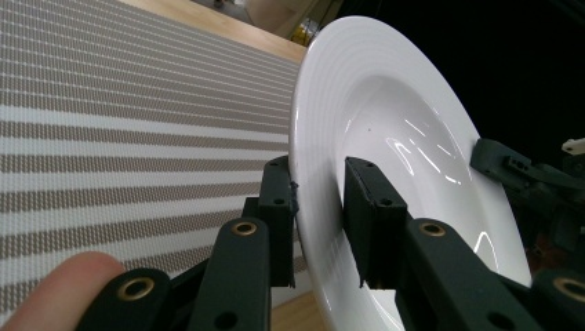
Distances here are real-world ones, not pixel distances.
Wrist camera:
(1) Pixel (238, 29) from pixel (145, 146), distance? Answer in a sentence.
Solution: The vector from pixel (238, 29) to pixel (145, 146) has a length of 26.3 cm.
(2) What is the depth value of pixel (496, 257)? Tell me briefly.
Solution: Measured from the camera, pixel (496, 257) is 19.9 cm away.
(3) What's the camera depth reading for pixel (163, 175)? Answer in a sentence.
Solution: Relative to the camera, pixel (163, 175) sits at a depth of 20.3 cm.
(4) Is the distance from the camera to pixel (145, 146) smaller than the distance from the camera to pixel (319, 259)?
Solution: no
(5) Is pixel (238, 29) out past 84 cm from the camera?
Solution: no
(6) Does pixel (91, 243) fall at a range of less than 10 cm from the camera?
Solution: no
(7) Is distance camera to pixel (409, 195) smaller than 50 cm?
Solution: yes
